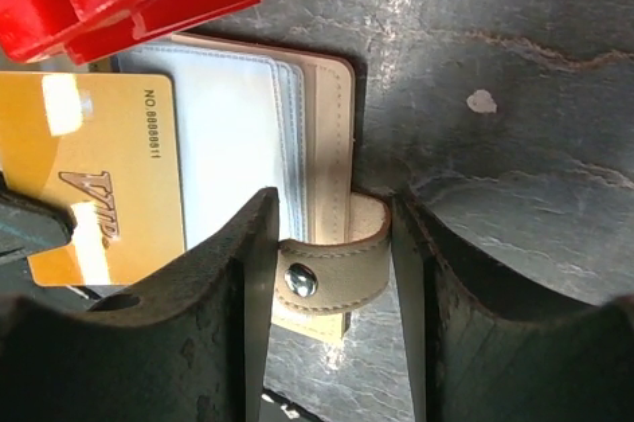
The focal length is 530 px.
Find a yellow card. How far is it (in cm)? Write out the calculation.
Pixel: (85, 141)
Edges: (6, 181), (178, 168)
Span in pixels = √((178 - 6)² + (181 - 168)²) = 172 px
Physical span ≈ 5.4 cm
Distance from the camera = focal length · physical span / span in pixels = 530 · 5.4 / 172 = 16.6 cm
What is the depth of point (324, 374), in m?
0.200
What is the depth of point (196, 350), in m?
0.062
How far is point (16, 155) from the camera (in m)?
0.161
